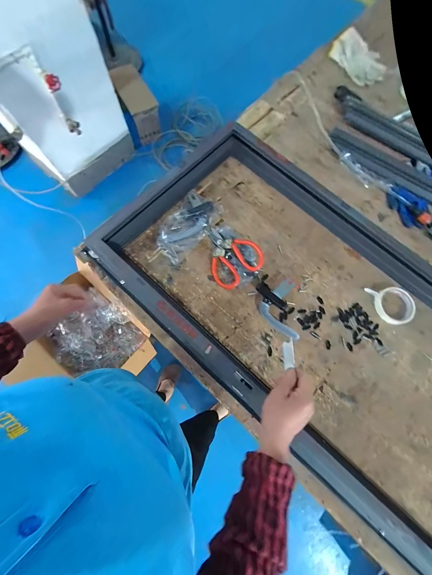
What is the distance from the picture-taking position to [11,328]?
0.38m

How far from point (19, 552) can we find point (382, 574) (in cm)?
170.9

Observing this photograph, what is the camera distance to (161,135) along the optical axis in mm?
1653

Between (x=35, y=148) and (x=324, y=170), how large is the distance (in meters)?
1.32

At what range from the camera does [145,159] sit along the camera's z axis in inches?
66.83

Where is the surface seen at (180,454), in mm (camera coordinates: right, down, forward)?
(-62, 294, 415)

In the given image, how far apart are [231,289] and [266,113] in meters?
0.60

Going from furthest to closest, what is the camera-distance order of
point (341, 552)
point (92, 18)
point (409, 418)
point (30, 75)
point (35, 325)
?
point (92, 18), point (341, 552), point (30, 75), point (409, 418), point (35, 325)

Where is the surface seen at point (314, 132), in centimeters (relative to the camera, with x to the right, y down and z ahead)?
(30.5, -48.2, 73.5)

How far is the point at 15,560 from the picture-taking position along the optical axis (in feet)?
0.46

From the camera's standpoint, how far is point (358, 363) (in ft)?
1.86

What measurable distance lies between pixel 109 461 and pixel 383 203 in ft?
2.78

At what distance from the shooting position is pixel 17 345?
0.39 meters

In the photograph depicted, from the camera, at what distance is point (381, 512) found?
17.01 inches

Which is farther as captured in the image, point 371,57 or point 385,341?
point 371,57

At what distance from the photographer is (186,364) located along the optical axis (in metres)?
0.55

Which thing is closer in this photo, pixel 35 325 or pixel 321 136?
pixel 35 325

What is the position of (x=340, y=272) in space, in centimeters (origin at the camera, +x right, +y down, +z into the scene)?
(33.4, -3.9, 63.6)

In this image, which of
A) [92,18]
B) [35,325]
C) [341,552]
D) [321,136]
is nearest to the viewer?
[35,325]

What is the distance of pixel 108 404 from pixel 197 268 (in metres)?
0.38

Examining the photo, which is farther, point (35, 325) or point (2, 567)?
point (35, 325)

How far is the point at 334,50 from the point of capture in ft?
2.68

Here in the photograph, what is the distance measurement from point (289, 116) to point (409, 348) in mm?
773
